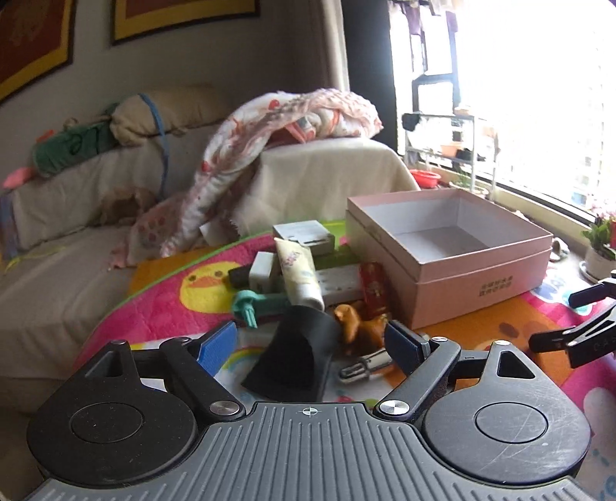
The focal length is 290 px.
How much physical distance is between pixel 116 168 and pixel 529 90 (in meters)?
2.829

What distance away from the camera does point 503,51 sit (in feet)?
5.163

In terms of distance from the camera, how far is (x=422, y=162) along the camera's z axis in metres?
2.814

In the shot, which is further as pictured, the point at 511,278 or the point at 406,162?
the point at 406,162

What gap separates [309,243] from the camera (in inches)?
14.14

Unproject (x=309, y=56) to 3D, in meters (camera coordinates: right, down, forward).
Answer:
(0.003, -0.642, 0.775)

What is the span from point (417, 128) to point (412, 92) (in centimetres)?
81.6

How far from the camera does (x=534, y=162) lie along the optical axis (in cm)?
175.5

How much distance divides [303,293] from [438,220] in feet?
0.968

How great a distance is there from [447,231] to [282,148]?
31.6 cm

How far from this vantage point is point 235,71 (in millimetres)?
1035

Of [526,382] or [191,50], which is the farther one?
[191,50]

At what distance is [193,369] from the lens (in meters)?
0.076

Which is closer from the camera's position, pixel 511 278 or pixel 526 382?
pixel 526 382

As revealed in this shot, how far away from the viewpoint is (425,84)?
101.99 inches

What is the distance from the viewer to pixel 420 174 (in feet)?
8.615

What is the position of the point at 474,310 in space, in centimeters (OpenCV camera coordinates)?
(16.6, 5.6, 25.0)

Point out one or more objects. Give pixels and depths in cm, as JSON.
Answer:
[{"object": "black nozzle", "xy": [297, 358], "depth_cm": 19.0}, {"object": "white carton", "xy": [304, 235], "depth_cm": 37.9}, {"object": "cream tube", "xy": [297, 274], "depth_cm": 26.6}, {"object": "brown animal figurine", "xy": [358, 328], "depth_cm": 22.0}]
